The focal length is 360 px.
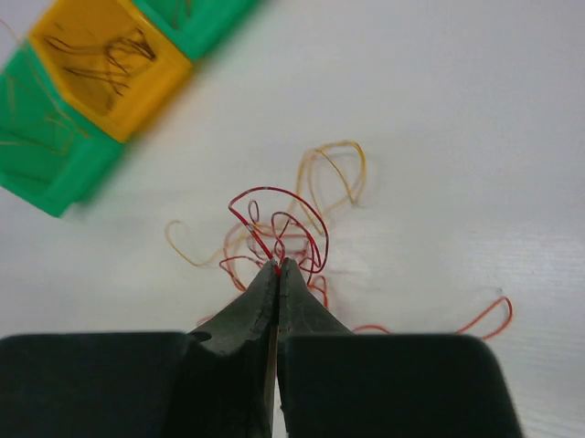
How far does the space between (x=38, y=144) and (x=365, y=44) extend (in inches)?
17.40

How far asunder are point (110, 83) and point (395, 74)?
14.13 inches

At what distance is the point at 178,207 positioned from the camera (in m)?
0.383

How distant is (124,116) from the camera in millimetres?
389

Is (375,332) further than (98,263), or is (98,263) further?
(98,263)

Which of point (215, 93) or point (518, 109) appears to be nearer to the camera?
point (518, 109)

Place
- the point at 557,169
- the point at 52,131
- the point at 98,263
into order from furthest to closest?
the point at 52,131, the point at 98,263, the point at 557,169

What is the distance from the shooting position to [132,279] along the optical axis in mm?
388

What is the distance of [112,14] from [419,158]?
0.426 meters

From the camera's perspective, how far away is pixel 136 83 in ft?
1.245

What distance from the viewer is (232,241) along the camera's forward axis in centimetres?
34.9

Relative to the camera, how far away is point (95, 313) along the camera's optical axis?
39.9cm

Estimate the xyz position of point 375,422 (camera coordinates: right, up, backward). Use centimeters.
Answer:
(0.7, -1.6, -2.9)

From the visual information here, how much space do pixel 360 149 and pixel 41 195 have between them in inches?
14.20

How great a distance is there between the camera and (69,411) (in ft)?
0.098

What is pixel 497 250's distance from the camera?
0.861 ft

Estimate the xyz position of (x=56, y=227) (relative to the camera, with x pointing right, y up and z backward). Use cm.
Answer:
(-30.1, -0.7, -45.2)
